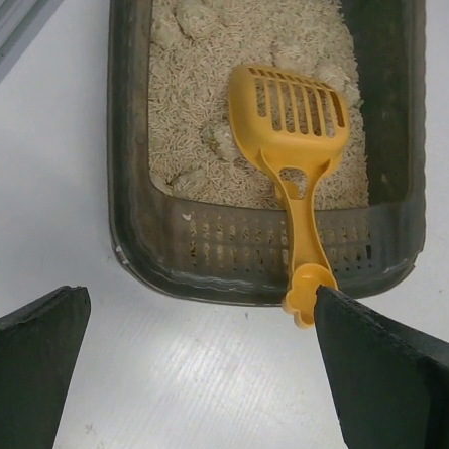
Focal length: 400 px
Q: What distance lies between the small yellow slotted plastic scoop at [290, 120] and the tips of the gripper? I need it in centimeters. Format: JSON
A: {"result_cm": 21.8}
